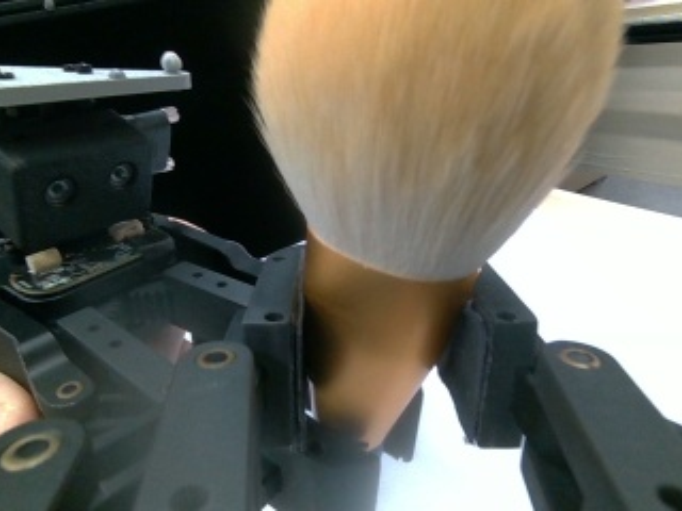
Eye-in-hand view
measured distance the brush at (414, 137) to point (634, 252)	40.9 centimeters
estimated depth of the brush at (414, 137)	5.4 centimeters
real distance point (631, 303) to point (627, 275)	3.7 centimeters
